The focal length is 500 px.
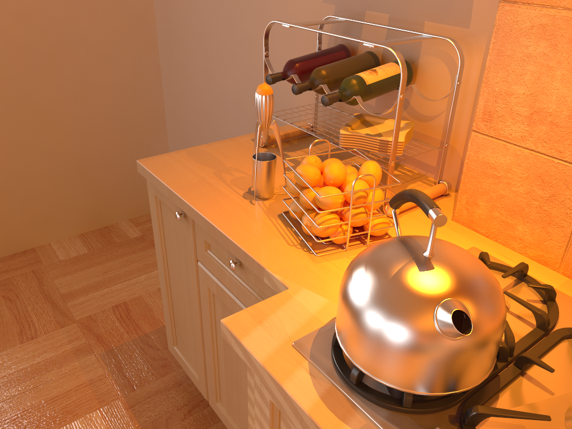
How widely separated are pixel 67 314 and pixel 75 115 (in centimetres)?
97

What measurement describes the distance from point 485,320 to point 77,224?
2.48m

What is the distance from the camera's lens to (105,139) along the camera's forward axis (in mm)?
2590

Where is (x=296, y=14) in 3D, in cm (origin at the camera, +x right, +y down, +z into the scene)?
(4, -66, 163)

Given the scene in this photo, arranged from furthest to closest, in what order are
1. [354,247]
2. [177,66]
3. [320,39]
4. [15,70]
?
[177,66] > [15,70] > [320,39] > [354,247]

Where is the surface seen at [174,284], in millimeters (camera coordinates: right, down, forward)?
(-356, 221, 1576)

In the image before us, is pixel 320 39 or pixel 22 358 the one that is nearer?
pixel 320 39

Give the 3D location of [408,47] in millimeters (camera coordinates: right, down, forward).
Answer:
(324, -443, 1311)

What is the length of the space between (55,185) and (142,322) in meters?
0.93

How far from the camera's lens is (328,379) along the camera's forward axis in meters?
0.74

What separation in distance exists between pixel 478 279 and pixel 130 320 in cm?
176

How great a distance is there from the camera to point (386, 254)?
71cm

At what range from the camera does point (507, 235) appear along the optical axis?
41.8 inches

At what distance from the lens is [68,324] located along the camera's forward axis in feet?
6.87

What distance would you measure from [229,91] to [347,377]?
162 cm

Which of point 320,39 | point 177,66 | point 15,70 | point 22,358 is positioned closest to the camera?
point 320,39

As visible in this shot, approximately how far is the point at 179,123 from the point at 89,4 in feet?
2.25

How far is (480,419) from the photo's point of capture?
65 cm

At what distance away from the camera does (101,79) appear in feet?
8.05

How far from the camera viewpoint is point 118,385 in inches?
71.7

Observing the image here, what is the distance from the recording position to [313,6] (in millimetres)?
1557

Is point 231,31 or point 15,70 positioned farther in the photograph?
point 15,70

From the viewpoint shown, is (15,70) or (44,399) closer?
(44,399)
